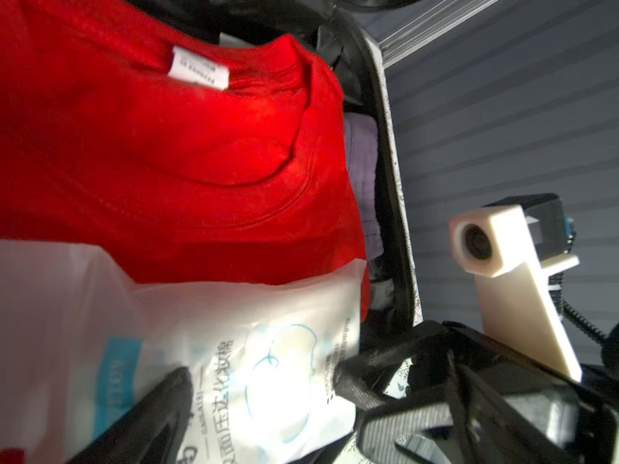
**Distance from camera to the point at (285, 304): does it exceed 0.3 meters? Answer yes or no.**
No

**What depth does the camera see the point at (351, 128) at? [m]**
Around 0.254 meters.

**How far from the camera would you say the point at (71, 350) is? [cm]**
I'd estimate 8.0 centimeters.

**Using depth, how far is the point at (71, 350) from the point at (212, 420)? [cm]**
approx 5.3 centimeters

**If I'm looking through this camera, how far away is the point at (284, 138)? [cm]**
About 18.0 centimeters from the camera.

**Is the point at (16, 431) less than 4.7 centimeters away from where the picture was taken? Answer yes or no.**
No

